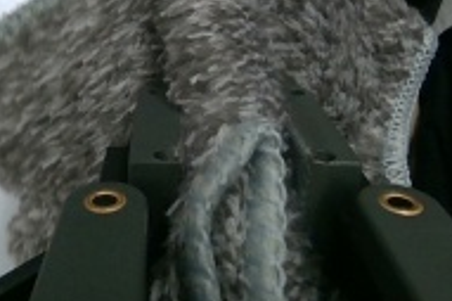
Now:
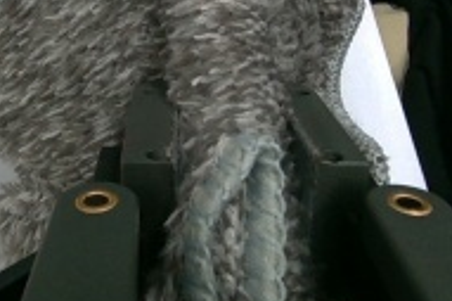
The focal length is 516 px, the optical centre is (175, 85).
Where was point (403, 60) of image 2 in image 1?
[415, 115]
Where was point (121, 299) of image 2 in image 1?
on the gripper
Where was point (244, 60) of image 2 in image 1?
moved
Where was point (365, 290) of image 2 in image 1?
on the gripper
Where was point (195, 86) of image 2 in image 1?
moved
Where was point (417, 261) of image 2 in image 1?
on the gripper
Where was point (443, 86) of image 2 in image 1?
out of view
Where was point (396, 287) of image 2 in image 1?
on the gripper
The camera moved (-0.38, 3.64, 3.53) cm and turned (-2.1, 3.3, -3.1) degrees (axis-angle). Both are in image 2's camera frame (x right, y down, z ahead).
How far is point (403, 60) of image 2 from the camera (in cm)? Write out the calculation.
Same point in image 1: (415, 115)
Lens distortion: small
With the camera's turn undone = (415, 115) rotated by (2.1, -3.3, 3.1) degrees = (378, 107)
Disparity in y = 107 - 60 = 47 px
Pixels from centre = 107 - 85 = 22 px
Depth = (focal length × move down - pixels from centre × move ahead) / disparity = (516 × 3.64 - 22 × 3.53) / 47 = (1878.24 - 77.66) / 47 = 1800.58 / 47 = 38.3 cm
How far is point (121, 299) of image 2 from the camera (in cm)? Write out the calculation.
Same point in image 1: it moves with the camera, so can't triangulate
Depth by eye ≈ 5.4 cm
